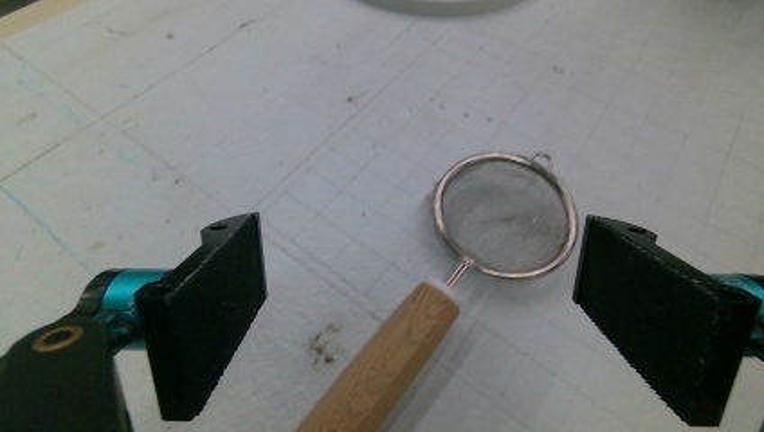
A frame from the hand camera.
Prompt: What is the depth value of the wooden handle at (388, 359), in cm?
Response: 15.0 centimetres

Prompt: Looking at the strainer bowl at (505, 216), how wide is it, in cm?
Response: 7.5 centimetres

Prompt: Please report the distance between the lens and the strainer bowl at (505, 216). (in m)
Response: 0.208 metres

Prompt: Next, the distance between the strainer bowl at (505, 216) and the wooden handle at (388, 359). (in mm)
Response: 102 millimetres

